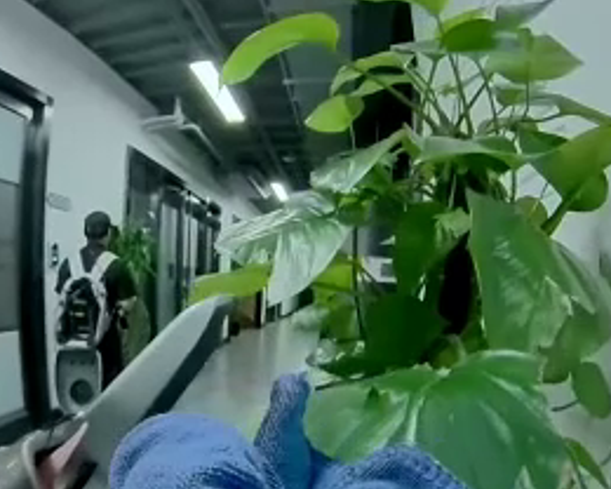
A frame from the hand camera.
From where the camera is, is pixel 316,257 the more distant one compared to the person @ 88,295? No.
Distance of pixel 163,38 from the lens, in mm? 3013mm.
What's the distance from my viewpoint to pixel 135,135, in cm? 364.6cm.
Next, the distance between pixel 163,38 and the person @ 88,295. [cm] 241.4cm.
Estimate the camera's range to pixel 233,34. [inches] 119.3in.
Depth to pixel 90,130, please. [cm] 294.0cm.
